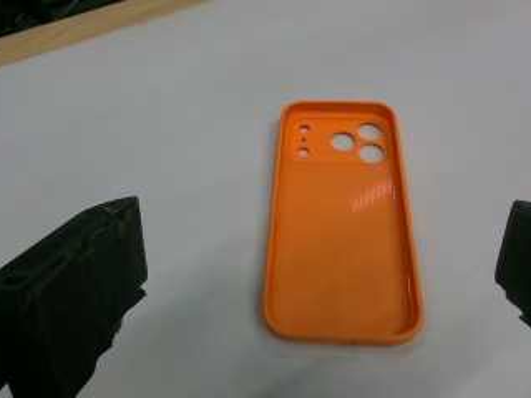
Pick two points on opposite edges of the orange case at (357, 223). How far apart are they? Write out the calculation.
True span ≈ 7.6 cm
Endpoints: (271, 223), (410, 223)
Span in the image = 410 - 271 = 139 px
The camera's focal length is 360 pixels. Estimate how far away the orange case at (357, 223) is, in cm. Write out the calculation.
Depth = focal length · true span / span in the image = 360 · 7.6 / 139 = 19.7 cm
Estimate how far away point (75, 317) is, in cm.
6.4
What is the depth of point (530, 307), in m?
0.08
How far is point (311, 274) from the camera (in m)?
0.18
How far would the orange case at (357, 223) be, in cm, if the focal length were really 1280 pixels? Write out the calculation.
Depth = focal length · true span / span in the image = 1280 · 7.6 / 139 = 70.0 cm
